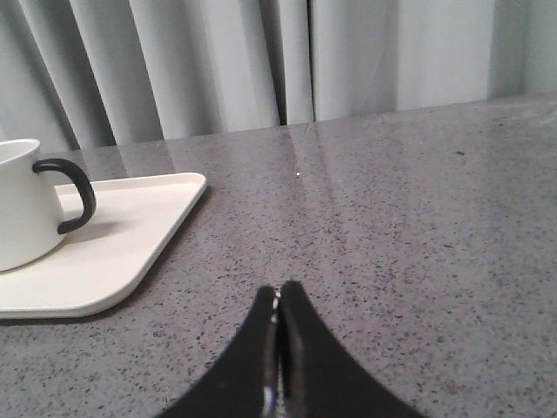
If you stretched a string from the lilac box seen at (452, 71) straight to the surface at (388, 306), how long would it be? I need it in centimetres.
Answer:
Can't see any lilac box
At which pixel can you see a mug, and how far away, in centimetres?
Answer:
(22, 205), 33.5 centimeters
